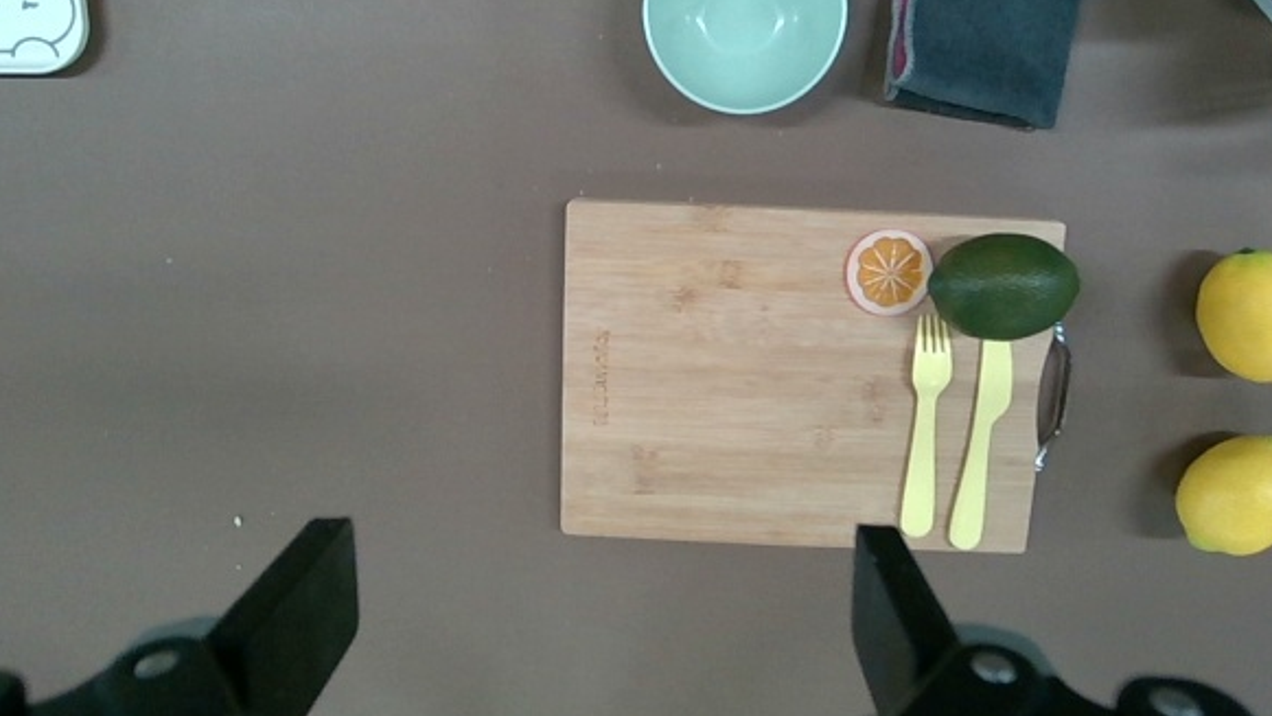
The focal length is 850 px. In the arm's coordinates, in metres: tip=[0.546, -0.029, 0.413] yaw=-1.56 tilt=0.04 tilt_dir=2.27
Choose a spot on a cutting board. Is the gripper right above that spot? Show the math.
Cutting board: at (738, 401)
Going straight down, the gripper lands at: (665, 239)
Error right in the image ≈ 0.049 m
Error up in the image ≈ -0.112 m
Image right, in the arm's axes = (cos(yaw), sin(yaw)) = (cos(-1.56), sin(-1.56)) = (0.011, -1.000)
Image up, in the arm's axes = (-sin(yaw), cos(yaw)) = (1.000, 0.011)
Move = error right · image right + error up · image up = 0.049 · (0.011, -1.000) + (-0.112) · (1.000, 0.011) = (-0.111, -0.050) m
Target = tip + move = (0.546, -0.029) + (-0.111, -0.050) = (0.435, -0.079) m
Length of the move = √((-0.111)² + (-0.050)²) = 0.122 m
Lined up (within 0.02 m)? 0.122 ≥ 0.02, so no
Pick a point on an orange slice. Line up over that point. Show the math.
Orange slice: at (889, 263)
Going straight down, the gripper lands at: (665, 239)
Error right in the image ≈ 0.148 m
Error up in the image ≈ -0.017 m
Image right, in the arm's axes = (cos(yaw), sin(yaw)) = (cos(-1.56), sin(-1.56)) = (0.011, -1.000)
Image up, in the arm's axes = (-sin(yaw), cos(yaw)) = (1.000, 0.011)
Move = error right · image right + error up · image up = 0.148 · (0.011, -1.000) + (-0.017) · (1.000, 0.011) = (-0.015, -0.148) m
Target = tip + move = (0.546, -0.029) + (-0.015, -0.148) = (0.531, -0.177) m
Length of the move = √((-0.015)² + (-0.148)²) = 0.149 m
Lined up before moving (within 0.02 m)? 0.149 ≥ 0.02, so no
